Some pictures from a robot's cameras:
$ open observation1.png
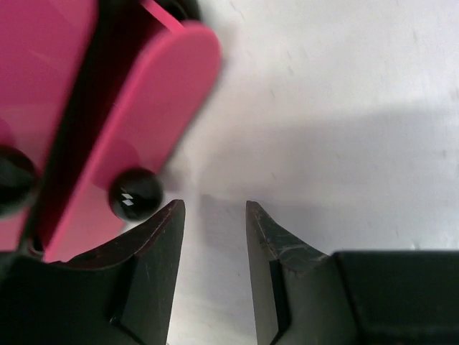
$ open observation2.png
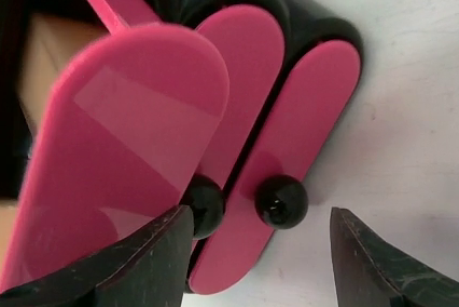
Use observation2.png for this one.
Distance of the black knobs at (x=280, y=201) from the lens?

Approximately 22.8 cm.

